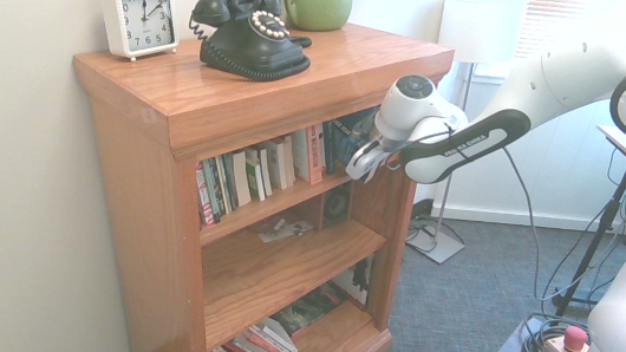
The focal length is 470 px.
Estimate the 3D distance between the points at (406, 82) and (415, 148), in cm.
13.5
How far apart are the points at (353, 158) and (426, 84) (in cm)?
22.6
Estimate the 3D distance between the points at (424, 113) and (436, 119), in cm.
2.5
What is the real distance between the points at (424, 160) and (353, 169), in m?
0.207
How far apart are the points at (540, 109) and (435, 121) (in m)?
0.207
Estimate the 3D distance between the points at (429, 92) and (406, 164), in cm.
14.4
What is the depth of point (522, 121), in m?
0.751
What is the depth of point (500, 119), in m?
0.762
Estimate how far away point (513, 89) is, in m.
0.757
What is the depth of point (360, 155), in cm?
101.4
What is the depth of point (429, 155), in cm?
86.6
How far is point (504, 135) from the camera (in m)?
0.775
